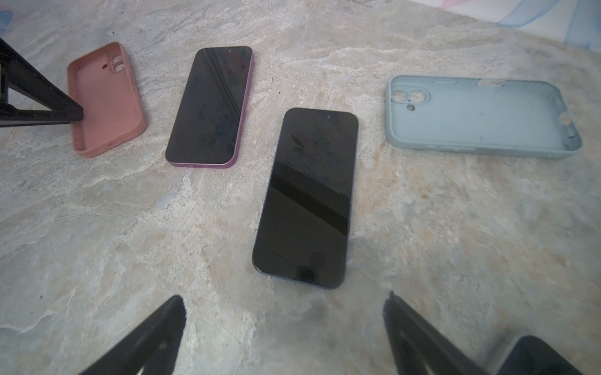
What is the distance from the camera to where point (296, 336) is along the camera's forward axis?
147 millimetres

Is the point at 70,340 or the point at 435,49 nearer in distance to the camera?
the point at 70,340

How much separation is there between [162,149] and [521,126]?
338 mm

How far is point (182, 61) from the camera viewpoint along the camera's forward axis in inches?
10.48

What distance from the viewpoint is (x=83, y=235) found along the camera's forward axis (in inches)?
7.49

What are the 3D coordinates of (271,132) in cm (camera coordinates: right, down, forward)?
(-1.4, -5.3, 21.4)

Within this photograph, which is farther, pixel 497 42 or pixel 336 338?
pixel 497 42

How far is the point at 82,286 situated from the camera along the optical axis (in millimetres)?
173

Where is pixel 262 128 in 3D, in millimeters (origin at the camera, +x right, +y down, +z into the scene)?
(-23, -57, 217)

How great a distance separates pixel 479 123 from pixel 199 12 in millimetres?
366

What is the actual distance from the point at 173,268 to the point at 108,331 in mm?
60

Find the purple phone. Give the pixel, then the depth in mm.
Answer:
(211, 104), 224 mm

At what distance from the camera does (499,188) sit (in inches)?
6.77

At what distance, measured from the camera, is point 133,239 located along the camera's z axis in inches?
7.26

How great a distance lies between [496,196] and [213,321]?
0.790 ft

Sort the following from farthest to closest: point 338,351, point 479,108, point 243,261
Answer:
point 479,108 > point 243,261 > point 338,351

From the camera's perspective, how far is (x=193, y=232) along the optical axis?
0.182m

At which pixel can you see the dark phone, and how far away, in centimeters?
(308, 194), 17.6 centimeters

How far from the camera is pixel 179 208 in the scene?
19.2 centimetres
